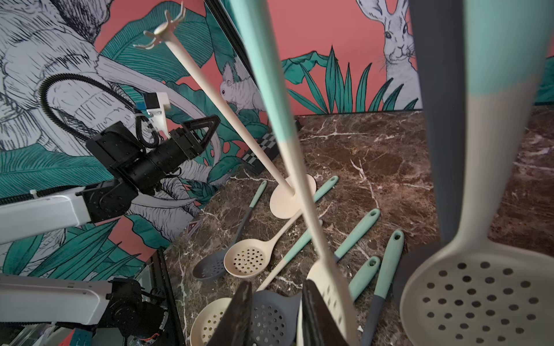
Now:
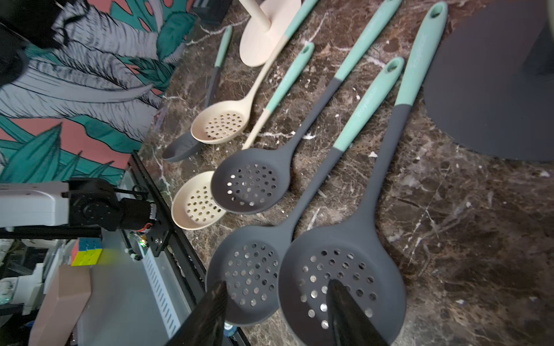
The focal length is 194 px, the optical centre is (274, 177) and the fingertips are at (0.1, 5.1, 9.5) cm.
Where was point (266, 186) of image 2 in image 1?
[275, 332]
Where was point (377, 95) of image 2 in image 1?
[363, 279]
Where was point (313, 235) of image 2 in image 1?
out of view
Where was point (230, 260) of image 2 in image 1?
out of view
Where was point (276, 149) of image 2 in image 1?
[288, 297]
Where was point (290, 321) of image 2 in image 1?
out of view
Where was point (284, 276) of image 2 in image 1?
out of view
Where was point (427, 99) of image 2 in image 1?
[395, 296]
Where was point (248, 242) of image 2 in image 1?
out of view
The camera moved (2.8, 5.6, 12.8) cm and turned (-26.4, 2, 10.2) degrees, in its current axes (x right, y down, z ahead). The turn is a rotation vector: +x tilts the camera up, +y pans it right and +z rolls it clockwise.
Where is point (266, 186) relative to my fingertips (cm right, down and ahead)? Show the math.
In image 1: (275, 332)
Lens distortion: small, but non-square pixels can throw off triangulation
Estimated depth ≈ 25.5 cm
Right of the camera = (x − centre x) × depth / focal length = (266 − 274) × 25.5 / 194 = -1.1 cm
Down from the camera = (y − centre y) × depth / focal length = (186 − 177) × 25.5 / 194 = 1.2 cm
From the fingertips = (right, down, depth) − fingertips = (-1.1, 1.2, 25.5) − (0.1, 5.1, 9.5) = (-1.2, -3.9, 16.0) cm
Between the fingers? no
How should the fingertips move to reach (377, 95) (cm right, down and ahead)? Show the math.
In image 1: (363, 279)
Lens distortion: small, but non-square pixels can throw off triangulation
Estimated depth ≈ 20.3 cm
Right of the camera ≈ 10.8 cm
Down from the camera ≈ -8.1 cm
From the fingertips = (right, down, depth) − fingertips = (10.8, -8.1, 20.3) − (0.1, 5.1, 9.5) = (10.7, -13.2, 10.8) cm
Between the fingers? no
